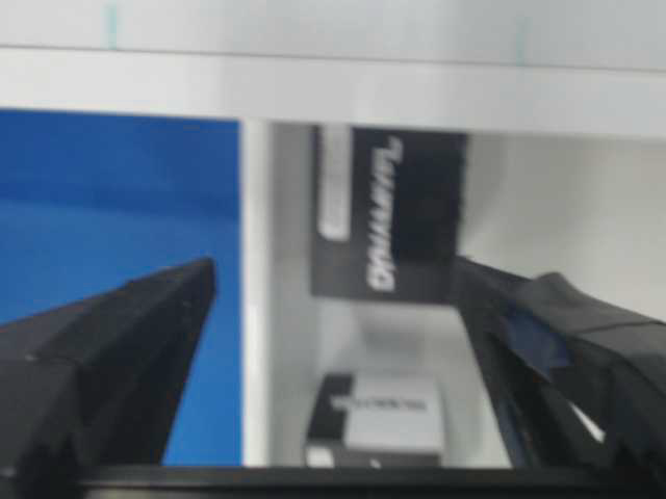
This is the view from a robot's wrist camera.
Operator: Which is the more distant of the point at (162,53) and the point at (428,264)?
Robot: point at (428,264)
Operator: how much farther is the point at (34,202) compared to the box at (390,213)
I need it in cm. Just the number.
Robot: 7.5
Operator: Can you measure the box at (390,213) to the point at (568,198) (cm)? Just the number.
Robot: 8.5
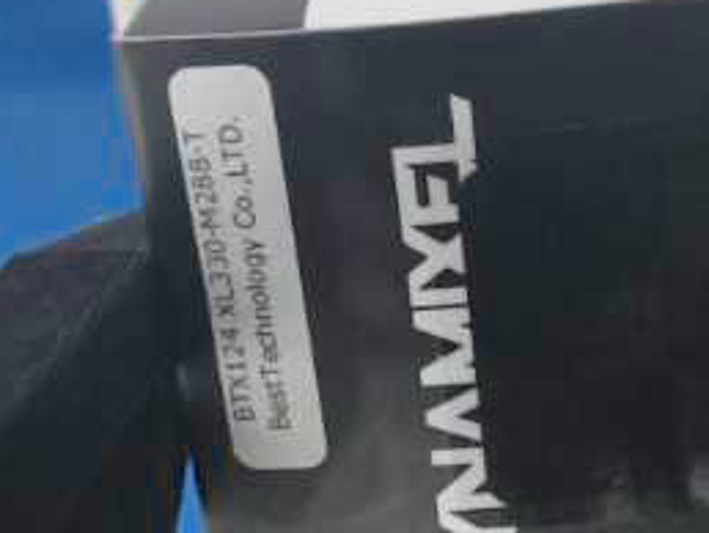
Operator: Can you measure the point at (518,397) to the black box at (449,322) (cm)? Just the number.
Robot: 0.7
